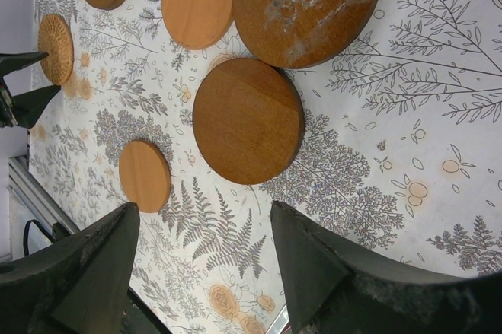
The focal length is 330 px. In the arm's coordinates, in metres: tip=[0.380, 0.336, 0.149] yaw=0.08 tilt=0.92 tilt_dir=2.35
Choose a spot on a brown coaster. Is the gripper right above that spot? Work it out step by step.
Brown coaster: at (247, 110)
Where the gripper would land: (325, 159)
Error right in the picture ≈ -0.064 m
Error up in the picture ≈ 0.036 m
Picture right, in the arm's axes = (cos(yaw), sin(yaw)) = (cos(0.08), sin(0.08)) = (0.997, 0.080)
Picture up, in the arm's axes = (-sin(yaw), cos(yaw)) = (-0.080, 0.997)
Move = error right * picture right + error up * picture up = -0.064 * (0.997, 0.080) + 0.036 * (-0.080, 0.997) = (-0.067, 0.031) m
New position = tip + move = (0.380, 0.336) + (-0.067, 0.031) = (0.313, 0.367) m
Length of the move = sqrt((-0.067)^2 + 0.031^2) = 0.074 m
Lined up (within 0.02 m)? 0.074 >= 0.02, so no
